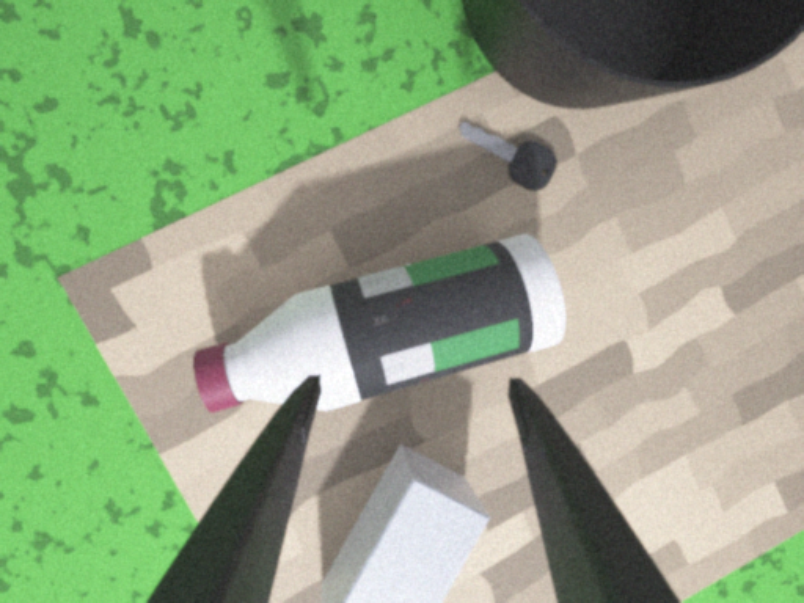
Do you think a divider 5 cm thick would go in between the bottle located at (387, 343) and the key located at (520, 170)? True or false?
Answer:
False.
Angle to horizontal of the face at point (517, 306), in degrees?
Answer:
About 2°.
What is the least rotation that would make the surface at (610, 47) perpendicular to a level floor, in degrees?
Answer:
About 90°.
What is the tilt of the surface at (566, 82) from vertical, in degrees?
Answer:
About 11°.
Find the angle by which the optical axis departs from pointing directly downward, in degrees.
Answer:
About 8°.
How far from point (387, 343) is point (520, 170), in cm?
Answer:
About 13 cm.
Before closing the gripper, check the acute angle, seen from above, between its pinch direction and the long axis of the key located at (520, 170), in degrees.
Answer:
About 26°.
